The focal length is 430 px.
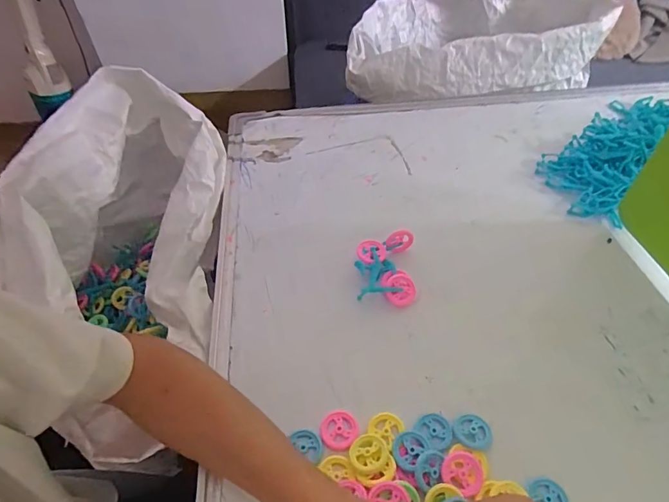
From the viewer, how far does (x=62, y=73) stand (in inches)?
46.14

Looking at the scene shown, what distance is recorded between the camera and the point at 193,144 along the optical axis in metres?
0.514

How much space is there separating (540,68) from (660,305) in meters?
0.389

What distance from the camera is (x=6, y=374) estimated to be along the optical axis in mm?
249

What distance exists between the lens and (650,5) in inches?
44.68

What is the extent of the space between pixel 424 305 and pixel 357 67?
421 mm

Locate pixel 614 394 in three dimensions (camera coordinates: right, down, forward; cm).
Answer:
(23.2, 12.0, 36.0)

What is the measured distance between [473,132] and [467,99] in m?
0.091

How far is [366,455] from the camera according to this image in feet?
1.060

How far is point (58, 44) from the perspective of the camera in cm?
113.4

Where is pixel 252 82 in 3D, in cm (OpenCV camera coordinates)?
(-23.2, -47.7, 123.0)

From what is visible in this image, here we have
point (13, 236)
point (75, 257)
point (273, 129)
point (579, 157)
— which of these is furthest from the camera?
point (273, 129)

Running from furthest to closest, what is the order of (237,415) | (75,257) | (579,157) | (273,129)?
(273,129) → (579,157) → (75,257) → (237,415)

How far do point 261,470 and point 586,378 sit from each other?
28.0 cm

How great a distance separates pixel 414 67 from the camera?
0.639m

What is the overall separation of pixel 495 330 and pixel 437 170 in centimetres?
22.9

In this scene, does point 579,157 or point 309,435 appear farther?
point 579,157

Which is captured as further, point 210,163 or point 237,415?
point 210,163

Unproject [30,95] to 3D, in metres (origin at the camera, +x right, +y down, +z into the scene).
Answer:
(-0.848, -0.433, 1.218)

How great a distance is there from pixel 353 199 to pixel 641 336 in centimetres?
31.6

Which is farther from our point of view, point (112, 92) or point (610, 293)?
point (112, 92)

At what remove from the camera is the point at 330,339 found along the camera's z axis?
411 mm

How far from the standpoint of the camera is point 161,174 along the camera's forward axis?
616mm
